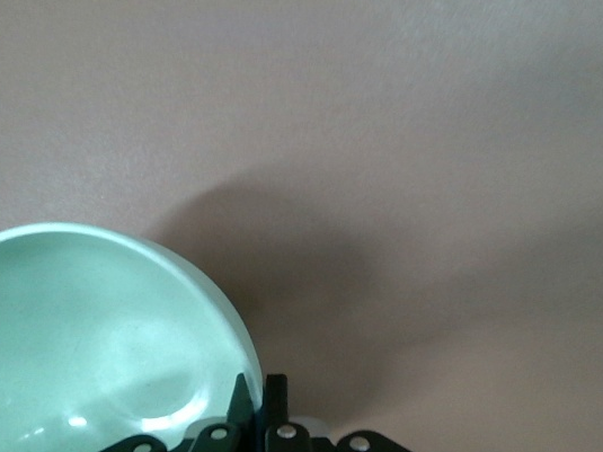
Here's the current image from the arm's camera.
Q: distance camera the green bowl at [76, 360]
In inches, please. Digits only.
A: 6.7
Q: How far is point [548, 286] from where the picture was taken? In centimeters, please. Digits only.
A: 19.8
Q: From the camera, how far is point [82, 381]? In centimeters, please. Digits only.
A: 17.2
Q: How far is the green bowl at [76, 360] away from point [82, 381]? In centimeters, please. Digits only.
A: 1.0
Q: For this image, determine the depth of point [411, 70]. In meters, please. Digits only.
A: 0.188
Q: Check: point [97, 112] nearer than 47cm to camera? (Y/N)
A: Y
